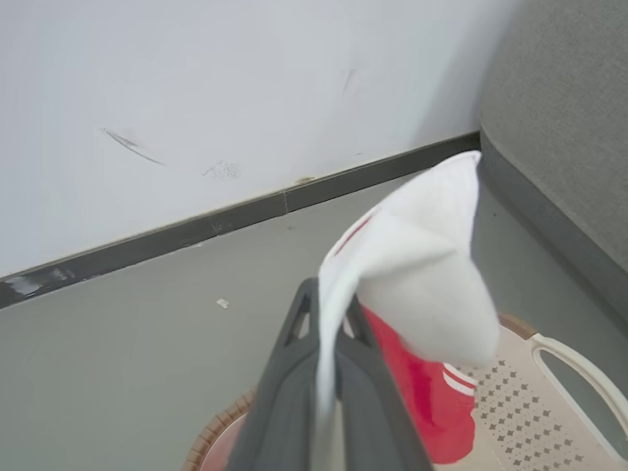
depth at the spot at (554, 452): 0.273 meters.
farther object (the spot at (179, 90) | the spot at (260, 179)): The spot at (260, 179).
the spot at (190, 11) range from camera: 0.311 meters.
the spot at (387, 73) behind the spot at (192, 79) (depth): 0.071 meters.
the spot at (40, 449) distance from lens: 0.363 meters.
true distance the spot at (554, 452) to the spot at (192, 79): 0.441 meters.
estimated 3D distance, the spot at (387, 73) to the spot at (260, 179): 0.200 meters.
